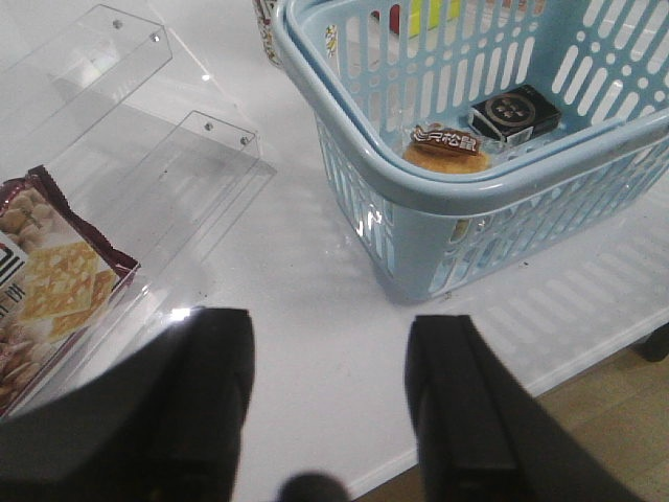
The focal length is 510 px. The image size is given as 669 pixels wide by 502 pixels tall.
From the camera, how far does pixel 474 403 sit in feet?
0.278

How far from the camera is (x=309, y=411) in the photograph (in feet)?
1.249

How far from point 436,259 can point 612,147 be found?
12.5cm

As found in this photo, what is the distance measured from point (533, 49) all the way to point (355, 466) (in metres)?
0.416

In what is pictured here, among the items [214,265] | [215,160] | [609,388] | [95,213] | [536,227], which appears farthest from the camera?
[609,388]

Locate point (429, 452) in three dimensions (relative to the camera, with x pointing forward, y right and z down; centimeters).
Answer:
(8.8, 1.6, 3.8)

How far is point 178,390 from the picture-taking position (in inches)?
3.46

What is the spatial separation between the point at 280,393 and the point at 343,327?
7.1 cm

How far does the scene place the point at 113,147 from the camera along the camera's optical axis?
1.798 ft

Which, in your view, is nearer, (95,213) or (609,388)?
(95,213)

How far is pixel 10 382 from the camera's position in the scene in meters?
0.360

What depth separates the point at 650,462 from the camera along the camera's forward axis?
3.321ft

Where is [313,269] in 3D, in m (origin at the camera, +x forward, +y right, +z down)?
(0.451, -0.020, 0.037)

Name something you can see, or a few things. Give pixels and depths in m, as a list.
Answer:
- snack bag (47,283): 0.370 m
- dark packet (514,111): 0.508 m
- bread (448,150): 0.445 m

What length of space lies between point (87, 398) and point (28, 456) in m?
0.014

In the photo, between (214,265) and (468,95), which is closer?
(214,265)

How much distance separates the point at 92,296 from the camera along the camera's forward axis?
40.3cm

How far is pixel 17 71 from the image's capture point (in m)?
0.629
